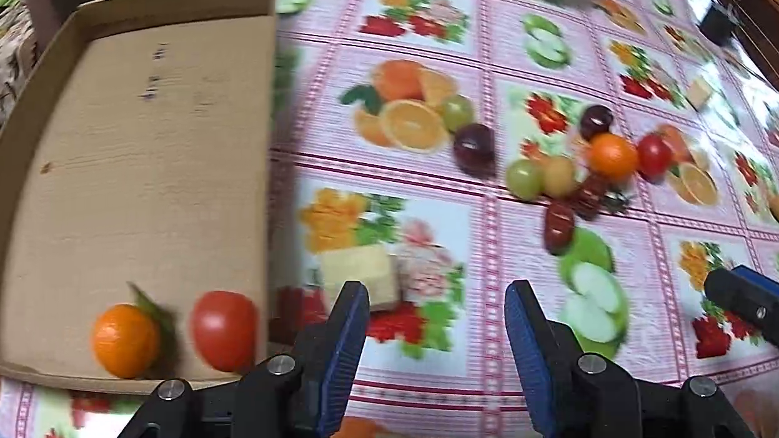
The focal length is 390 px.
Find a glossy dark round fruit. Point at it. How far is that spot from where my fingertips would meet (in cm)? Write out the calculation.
Where the fingertips would meet: at (435, 291), depth ≈ 13.1 cm
Glossy dark round fruit: at (473, 149), depth ≈ 22.4 cm
Ahead = object depth − fingertip depth = 22.4 − 13.1 = 9.3 cm
Right of the fingertips ≈ 2.2 cm
Down from the fingertips ≈ -5.9 cm
Distance = √(ahead² + right² + down²) = √(9.3² + 2.2² + (-5.9)²) = 11.2 cm
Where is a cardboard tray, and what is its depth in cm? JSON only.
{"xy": [127, 166], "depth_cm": 18.0}
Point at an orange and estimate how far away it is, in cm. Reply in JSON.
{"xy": [612, 155], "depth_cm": 23.4}
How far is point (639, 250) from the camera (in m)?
0.228
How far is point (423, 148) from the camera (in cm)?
24.1
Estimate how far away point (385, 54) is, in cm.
28.6
